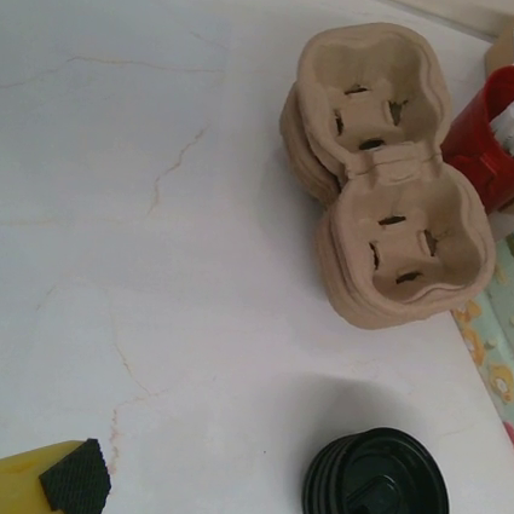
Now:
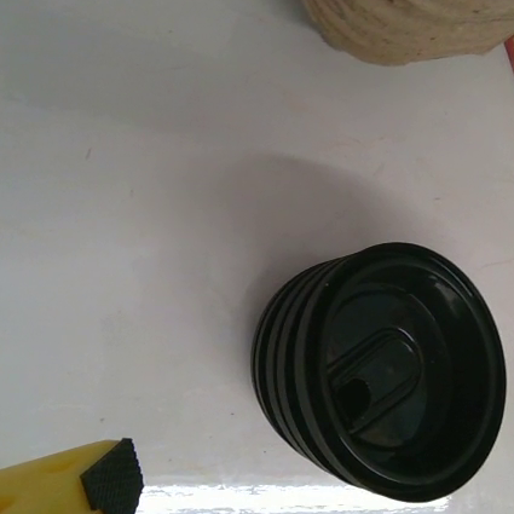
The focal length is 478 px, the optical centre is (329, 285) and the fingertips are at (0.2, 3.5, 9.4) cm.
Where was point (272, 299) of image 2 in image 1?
[314, 458]
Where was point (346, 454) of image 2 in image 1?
out of view
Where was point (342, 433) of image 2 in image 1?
out of view
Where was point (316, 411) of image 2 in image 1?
out of view
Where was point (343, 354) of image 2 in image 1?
[354, 491]
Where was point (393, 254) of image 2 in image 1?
[382, 433]
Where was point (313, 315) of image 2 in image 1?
[339, 466]
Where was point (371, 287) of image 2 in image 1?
[371, 451]
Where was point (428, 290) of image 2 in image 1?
[402, 454]
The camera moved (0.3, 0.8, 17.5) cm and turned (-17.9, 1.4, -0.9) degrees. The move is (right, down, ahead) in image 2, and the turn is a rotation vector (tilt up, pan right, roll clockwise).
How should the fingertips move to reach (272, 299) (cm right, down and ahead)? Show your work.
In image 1: (314, 458)
Lens distortion: small
With the camera's turn undone = (314, 458) rotated by (17.9, -1.4, 0.9) degrees = (302, 301)
Parallax in x = 302 - 272 = 30 px
Pixels from centre = 302 - 329 = -27 px
Depth = (focal length · move right - pixels from centre · move ahead) / parallax = (478 · 0.3 - (-27) · 17.5) / 30 = (143.4 - (-472.5)) / 30 = 615.9 / 30 = 20.5 cm
Right of the camera = (x - centre x) · depth / focal length = (272 - 329) · 20.5 / 478 = -2.4 cm
Down from the camera = (y - centre y) · depth / focal length = (299 - 285) · 20.5 / 478 = 0.6 cm
From the fingertips = (right, down, depth) - fingertips = (-2.4, 0.6, 20.5) - (0.2, 3.5, 9.4) = (-2.6, -2.9, 11.1) cm
Would the fingertips close on that exact spot? no
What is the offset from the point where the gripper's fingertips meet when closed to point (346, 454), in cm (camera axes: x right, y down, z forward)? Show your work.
In image 1: out of view, so can't triangulate
Estimated depth ≈ 15.5 cm
Right of the camera = (x - centre x) · depth / focal length = (346 - 329) · 15.5 / 478 = 0.6 cm
Down from the camera = (y - centre y) · depth / focal length = (454 - 285) · 15.5 / 478 = 5.5 cm
From the fingertips = (right, down, depth) - fingertips = (0.6, 5.5, 15.5) - (0.2, 3.5, 9.4) = (0.4, 2.0, 6.1) cm
Would the fingertips close on that exact spot? no
